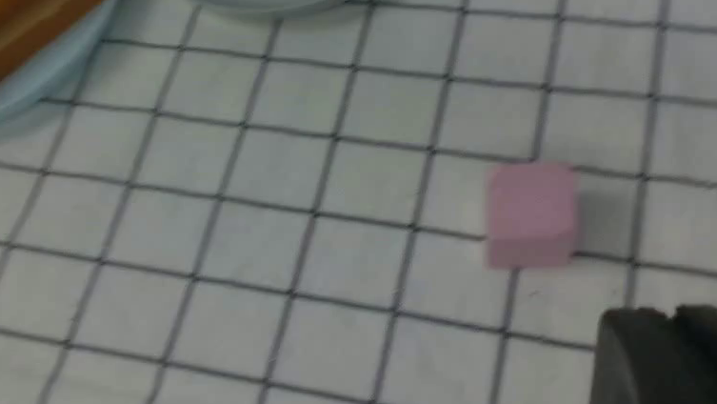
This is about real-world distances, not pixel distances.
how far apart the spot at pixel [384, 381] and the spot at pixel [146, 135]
17.5 cm
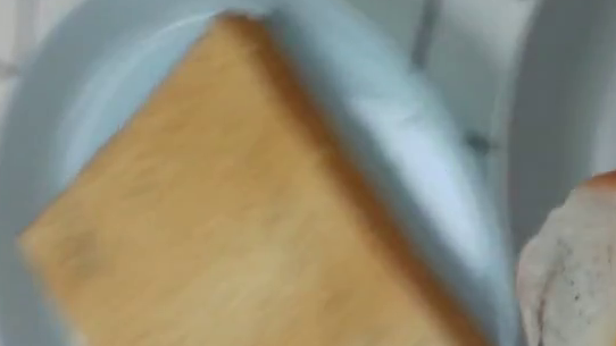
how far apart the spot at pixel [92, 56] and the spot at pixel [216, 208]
7.0 cm
